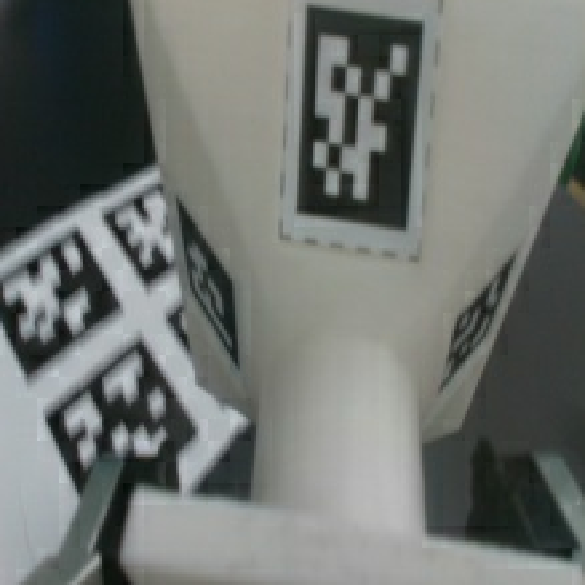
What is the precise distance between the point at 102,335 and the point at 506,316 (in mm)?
249

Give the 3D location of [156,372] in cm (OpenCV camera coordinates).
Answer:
(-6.7, 2.2, 21.0)

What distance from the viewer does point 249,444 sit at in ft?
0.663

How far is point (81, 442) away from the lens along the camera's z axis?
0.612 ft

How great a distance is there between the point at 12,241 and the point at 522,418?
292mm

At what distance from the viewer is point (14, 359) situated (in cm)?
19.9

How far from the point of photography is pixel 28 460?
0.179m

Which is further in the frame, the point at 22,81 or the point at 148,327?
the point at 22,81

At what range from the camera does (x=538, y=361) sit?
0.268m

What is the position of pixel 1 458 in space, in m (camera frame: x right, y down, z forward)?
(-0.121, 0.039, 0.177)

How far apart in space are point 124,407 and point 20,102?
0.179 metres

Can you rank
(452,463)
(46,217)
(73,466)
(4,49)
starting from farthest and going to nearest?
(4,49)
(46,217)
(452,463)
(73,466)

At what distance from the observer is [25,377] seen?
0.196 metres

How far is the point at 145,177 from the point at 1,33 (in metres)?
0.158

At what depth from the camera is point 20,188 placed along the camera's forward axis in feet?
0.833

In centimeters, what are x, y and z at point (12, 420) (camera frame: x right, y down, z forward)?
(-12.1, 3.1, 18.5)

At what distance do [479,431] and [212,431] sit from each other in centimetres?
14.5

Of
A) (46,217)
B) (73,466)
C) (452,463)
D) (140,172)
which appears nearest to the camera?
(73,466)

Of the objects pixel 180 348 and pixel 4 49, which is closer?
pixel 180 348

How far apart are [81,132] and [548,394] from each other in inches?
12.49

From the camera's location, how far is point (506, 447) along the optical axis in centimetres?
23.1

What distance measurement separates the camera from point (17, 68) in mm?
313

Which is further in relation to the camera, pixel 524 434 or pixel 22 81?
pixel 22 81
